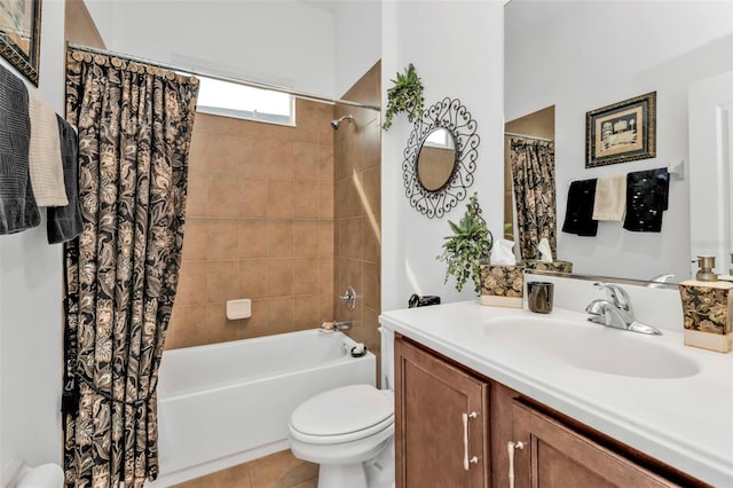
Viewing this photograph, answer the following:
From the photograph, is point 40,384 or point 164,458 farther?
point 164,458

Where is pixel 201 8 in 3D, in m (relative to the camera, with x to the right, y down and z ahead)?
(-1.18, -1.68, 2.32)

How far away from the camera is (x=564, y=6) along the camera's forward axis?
1.11 m

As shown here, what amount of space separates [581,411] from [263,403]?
5.72 ft

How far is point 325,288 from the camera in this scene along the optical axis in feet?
9.12

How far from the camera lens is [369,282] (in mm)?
2191

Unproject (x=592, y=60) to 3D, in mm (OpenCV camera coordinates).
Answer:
(719, -584, 1030)

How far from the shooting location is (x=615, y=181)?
985 millimetres

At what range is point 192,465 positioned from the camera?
1.70 metres

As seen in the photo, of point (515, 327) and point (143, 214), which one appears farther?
point (143, 214)

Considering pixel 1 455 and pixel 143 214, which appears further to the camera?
pixel 143 214

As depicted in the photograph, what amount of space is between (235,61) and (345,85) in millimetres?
841

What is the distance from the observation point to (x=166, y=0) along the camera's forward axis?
2217 millimetres

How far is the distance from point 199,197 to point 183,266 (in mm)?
503

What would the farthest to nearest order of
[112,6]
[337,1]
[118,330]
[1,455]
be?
[337,1] > [112,6] > [118,330] > [1,455]

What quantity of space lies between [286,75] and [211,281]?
5.68 feet

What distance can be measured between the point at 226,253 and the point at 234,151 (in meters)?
0.77

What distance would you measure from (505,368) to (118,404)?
1.59 meters

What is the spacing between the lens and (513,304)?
44.8 inches

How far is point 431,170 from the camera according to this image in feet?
5.37

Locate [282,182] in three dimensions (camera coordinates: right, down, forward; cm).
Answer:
(-67, -49, 260)

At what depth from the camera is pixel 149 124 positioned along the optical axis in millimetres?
1472

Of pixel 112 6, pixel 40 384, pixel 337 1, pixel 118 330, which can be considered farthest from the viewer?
pixel 337 1
